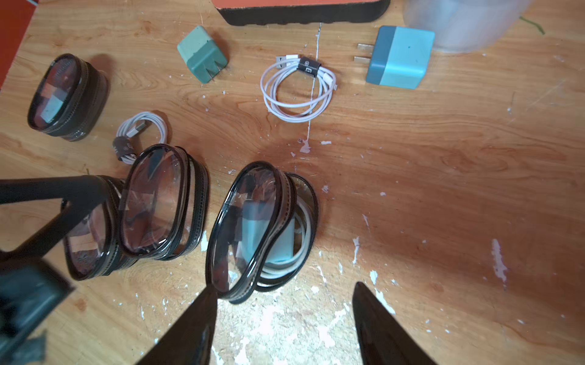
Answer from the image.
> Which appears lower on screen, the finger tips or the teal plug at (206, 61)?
The finger tips are lower in the shot.
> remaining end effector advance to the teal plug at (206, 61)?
That'd be 20.3 cm.
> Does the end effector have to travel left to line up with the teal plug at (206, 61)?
Yes.
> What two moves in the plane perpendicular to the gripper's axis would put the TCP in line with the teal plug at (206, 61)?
You'd move 9.4 cm to the left and 9.5 cm up.
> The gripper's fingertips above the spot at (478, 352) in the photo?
Yes.
